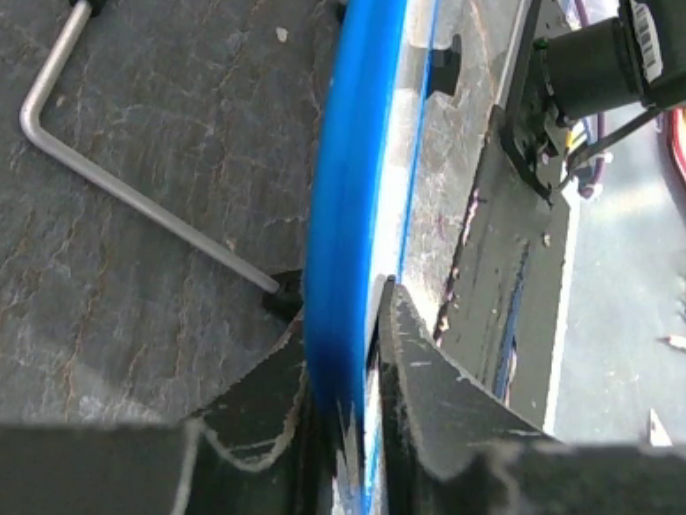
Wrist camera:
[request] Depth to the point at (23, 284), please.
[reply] about 18.5 centimetres
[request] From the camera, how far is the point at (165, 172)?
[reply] about 22.7 centimetres
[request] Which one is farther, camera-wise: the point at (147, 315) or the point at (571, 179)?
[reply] the point at (571, 179)
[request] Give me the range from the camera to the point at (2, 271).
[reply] about 18.1 centimetres
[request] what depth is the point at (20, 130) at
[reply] about 19.0 centimetres
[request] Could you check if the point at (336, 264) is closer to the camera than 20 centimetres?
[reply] yep
